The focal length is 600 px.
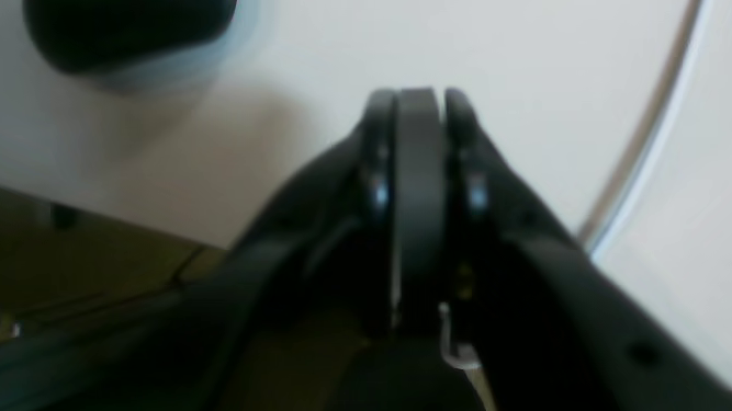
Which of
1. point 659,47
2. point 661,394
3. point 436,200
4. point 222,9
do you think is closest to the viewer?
point 661,394

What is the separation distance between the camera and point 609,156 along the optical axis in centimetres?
17.7

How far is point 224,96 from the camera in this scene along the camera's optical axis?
248 millimetres

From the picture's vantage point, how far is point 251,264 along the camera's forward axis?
7.8cm

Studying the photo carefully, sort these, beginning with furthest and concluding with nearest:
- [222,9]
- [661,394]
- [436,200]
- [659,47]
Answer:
[222,9], [659,47], [436,200], [661,394]

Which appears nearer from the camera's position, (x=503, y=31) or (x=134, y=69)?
(x=503, y=31)

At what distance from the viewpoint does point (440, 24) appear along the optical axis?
198 mm

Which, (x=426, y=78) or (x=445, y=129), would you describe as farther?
(x=426, y=78)

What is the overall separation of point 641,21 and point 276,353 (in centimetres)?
14.9

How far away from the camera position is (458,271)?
0.10 m

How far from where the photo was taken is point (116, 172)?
0.925 ft

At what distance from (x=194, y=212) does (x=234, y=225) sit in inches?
0.88

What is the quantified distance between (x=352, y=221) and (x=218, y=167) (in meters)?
0.17

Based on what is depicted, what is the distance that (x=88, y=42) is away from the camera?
0.802 feet

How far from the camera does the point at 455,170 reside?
0.317 ft

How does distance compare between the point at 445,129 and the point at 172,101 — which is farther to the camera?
the point at 172,101

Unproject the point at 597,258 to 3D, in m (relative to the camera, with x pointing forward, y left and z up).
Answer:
(0.181, -0.072, -0.016)

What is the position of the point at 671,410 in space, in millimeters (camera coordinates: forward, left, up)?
(56, -29, -19)

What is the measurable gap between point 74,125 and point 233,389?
267 mm

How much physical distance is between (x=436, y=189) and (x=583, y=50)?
10.8 cm

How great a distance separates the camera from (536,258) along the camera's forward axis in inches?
3.02

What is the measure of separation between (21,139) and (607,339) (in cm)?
32.4

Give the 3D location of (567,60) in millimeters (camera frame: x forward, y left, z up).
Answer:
(179, -63, 45)
